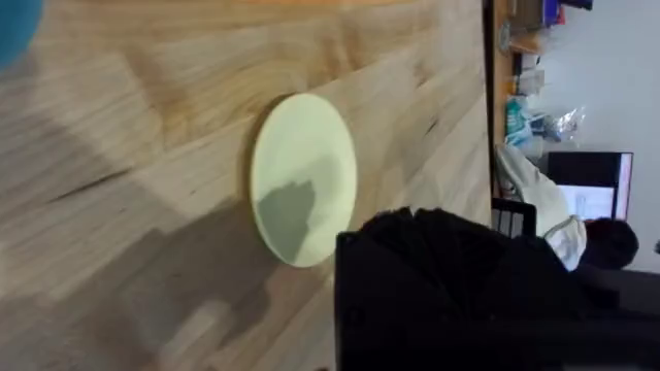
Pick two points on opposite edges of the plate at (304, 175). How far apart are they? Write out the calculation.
Physical span ≈ 11.3 cm
Opposite edges: (303, 93), (303, 267)
Apparent span = 267 − 93 = 174 px
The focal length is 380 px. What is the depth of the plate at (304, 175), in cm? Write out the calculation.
Depth = focal length × physical span ÷ apparent span = 380 × 11.3 ÷ 174 = 24.7 cm
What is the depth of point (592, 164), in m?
1.895
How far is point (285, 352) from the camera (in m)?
0.244
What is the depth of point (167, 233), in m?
0.170
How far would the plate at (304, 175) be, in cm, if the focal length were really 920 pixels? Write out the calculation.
Depth = focal length × physical span ÷ apparent span = 920 × 11.3 ÷ 174 = 59.7 cm
